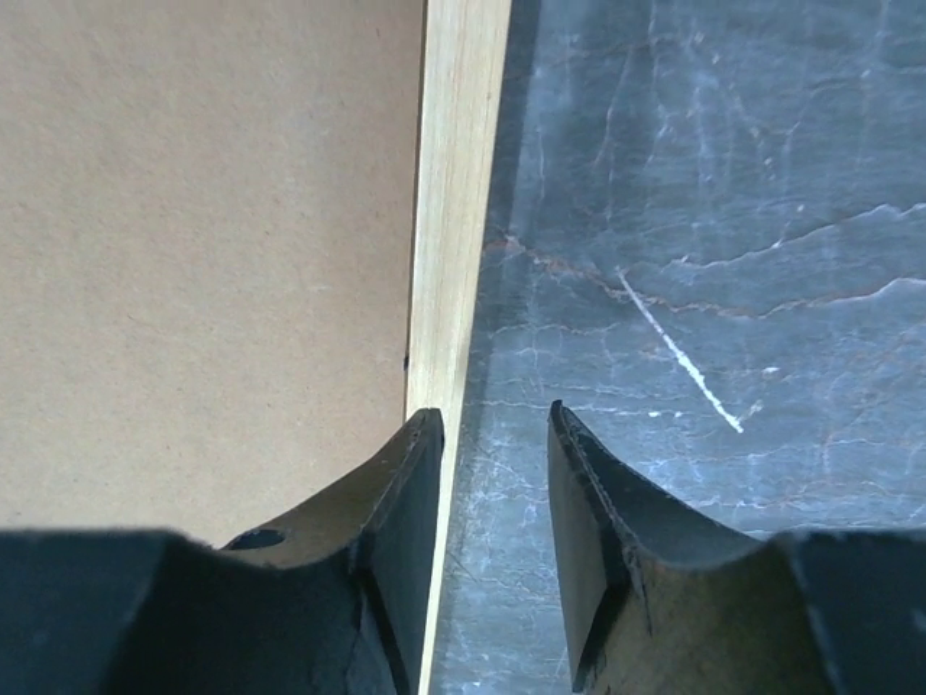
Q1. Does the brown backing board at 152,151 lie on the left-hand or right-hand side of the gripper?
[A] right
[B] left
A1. B

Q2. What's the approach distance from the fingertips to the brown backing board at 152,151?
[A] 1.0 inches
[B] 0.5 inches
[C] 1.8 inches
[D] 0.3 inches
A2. C

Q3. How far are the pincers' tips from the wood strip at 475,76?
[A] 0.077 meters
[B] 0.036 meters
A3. A

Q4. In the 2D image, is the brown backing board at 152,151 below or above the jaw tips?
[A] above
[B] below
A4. A

